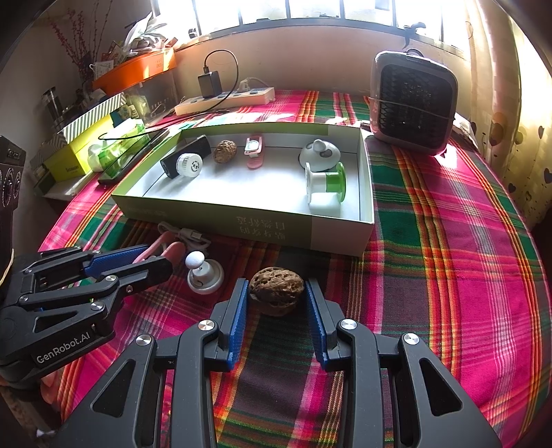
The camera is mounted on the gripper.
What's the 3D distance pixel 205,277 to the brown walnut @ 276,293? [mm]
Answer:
~49 mm
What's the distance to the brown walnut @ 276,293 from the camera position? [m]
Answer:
~0.104 m
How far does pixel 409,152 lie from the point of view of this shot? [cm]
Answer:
~22.7 cm
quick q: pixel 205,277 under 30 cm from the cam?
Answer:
Yes
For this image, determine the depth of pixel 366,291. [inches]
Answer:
~4.9 in
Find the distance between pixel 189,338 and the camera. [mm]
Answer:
~69 mm
